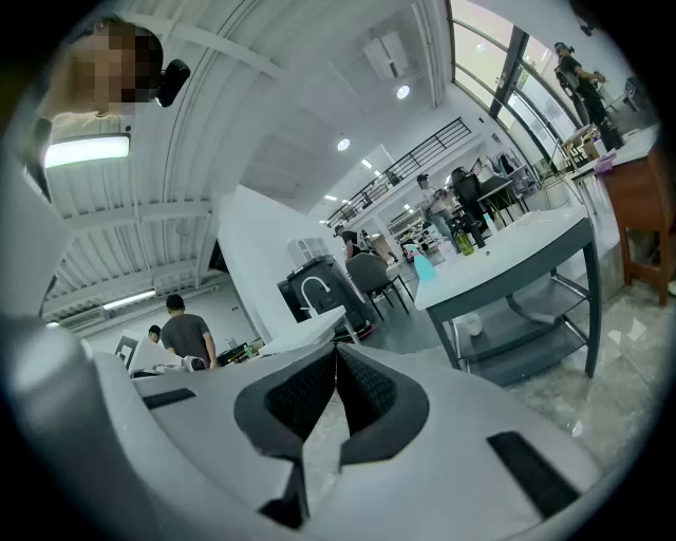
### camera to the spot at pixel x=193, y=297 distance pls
339.1 centimetres

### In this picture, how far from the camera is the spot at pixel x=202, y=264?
280.1 centimetres

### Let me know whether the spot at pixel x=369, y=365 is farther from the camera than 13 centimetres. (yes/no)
No

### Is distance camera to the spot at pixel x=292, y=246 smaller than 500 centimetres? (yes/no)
Yes

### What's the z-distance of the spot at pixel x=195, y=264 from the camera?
280.7 centimetres

